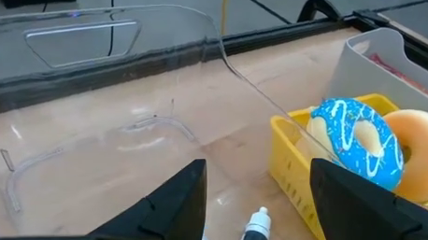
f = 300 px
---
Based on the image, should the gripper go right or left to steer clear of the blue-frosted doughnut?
Left.
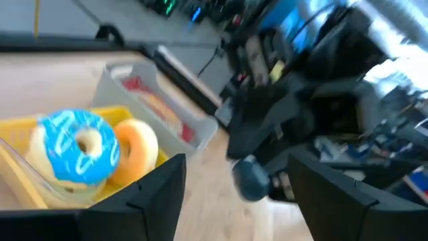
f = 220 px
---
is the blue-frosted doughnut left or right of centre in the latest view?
Left.
